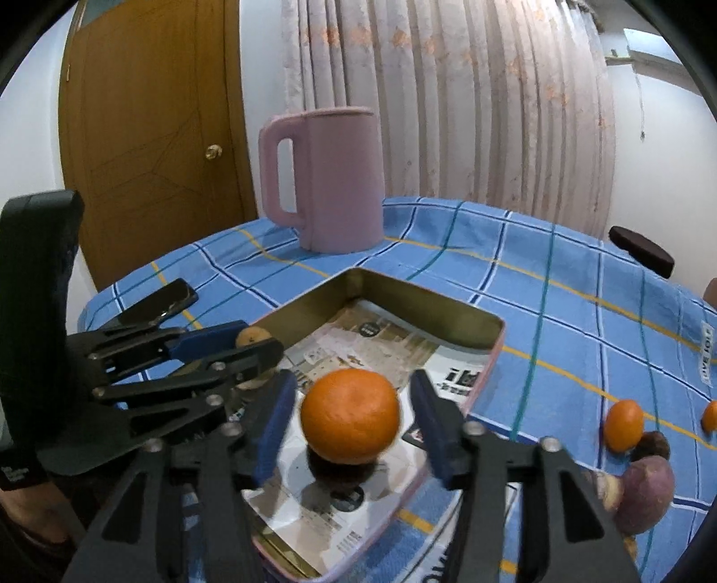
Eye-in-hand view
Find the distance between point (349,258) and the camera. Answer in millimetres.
around 376 millimetres

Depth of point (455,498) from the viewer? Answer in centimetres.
around 11.7 centimetres

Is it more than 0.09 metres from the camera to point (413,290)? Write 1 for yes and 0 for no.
1

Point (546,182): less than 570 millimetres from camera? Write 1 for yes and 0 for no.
0

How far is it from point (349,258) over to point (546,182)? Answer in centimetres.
around 157.7 centimetres

